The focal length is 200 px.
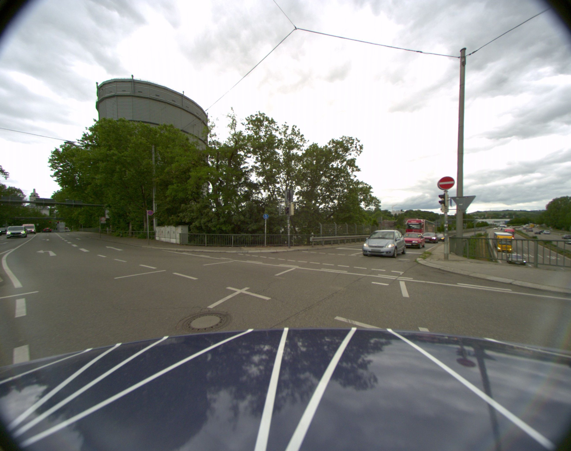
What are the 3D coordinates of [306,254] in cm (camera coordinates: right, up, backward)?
(139, -183, -1391)

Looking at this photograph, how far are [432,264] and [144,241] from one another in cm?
2474

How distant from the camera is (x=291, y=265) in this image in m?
9.26

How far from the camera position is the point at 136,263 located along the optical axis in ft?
32.7

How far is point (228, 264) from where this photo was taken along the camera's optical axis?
9.49m

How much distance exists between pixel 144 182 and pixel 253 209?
12829mm

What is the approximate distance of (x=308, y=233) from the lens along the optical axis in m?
22.2

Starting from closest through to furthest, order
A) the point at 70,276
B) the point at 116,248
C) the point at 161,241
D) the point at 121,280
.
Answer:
1. the point at 121,280
2. the point at 70,276
3. the point at 116,248
4. the point at 161,241

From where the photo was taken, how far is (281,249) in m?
14.9

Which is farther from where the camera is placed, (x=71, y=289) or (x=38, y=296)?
(x=71, y=289)

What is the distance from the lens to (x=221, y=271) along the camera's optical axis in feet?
26.0

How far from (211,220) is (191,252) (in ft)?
11.5

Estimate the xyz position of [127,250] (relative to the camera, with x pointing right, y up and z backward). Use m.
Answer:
(-11.72, -1.71, -14.76)

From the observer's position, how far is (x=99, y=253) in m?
13.7

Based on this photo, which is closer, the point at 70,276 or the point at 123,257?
the point at 70,276

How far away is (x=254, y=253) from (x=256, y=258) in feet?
7.23

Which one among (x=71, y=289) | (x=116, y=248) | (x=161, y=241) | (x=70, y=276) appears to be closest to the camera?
(x=71, y=289)

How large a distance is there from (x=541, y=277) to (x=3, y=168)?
5515 cm

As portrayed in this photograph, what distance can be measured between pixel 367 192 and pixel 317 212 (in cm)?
1077

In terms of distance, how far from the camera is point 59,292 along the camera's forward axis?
5389 millimetres

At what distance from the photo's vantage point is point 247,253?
1362cm

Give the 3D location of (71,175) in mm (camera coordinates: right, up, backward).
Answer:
(-35967, 8648, -33437)
